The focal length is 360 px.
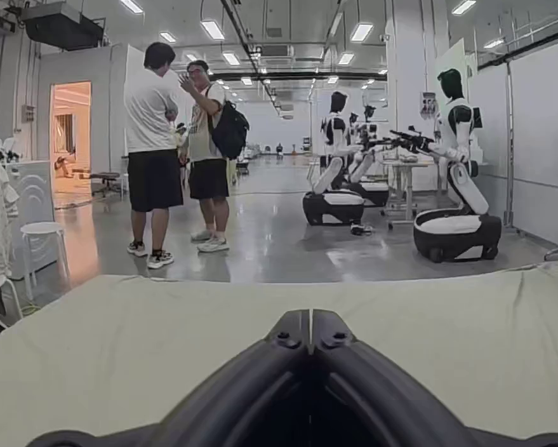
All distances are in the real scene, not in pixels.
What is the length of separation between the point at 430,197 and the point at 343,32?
5.263 m

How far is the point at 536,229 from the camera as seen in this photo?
2.854 metres

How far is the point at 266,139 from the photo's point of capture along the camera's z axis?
27.126 ft

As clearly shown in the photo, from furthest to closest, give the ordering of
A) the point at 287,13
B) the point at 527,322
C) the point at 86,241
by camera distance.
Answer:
the point at 287,13, the point at 86,241, the point at 527,322

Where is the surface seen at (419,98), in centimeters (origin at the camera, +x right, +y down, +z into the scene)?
(254.3, -222.5, 589.7)

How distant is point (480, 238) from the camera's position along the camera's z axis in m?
2.557

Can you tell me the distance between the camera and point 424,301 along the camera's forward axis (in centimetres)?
102.8

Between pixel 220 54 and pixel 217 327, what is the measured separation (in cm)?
927.5

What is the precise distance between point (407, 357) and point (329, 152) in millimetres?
3613

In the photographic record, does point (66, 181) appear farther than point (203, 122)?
Yes

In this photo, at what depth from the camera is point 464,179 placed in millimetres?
2664

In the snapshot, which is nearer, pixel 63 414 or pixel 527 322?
pixel 63 414

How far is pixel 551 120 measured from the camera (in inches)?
95.94

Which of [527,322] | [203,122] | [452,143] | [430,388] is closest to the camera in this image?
[430,388]

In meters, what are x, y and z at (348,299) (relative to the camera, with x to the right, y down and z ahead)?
(0.210, 0.240, 1.098)

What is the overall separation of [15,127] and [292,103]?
20.823 ft

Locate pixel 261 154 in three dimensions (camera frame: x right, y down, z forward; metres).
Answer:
(-0.424, -1.594, 8.285)

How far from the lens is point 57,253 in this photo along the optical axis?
2777 mm

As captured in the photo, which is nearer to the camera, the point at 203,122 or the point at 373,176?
the point at 203,122

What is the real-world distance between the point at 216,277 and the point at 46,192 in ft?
5.027

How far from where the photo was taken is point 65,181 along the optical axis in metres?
7.270

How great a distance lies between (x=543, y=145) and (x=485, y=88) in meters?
1.292

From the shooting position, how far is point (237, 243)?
3.663 metres
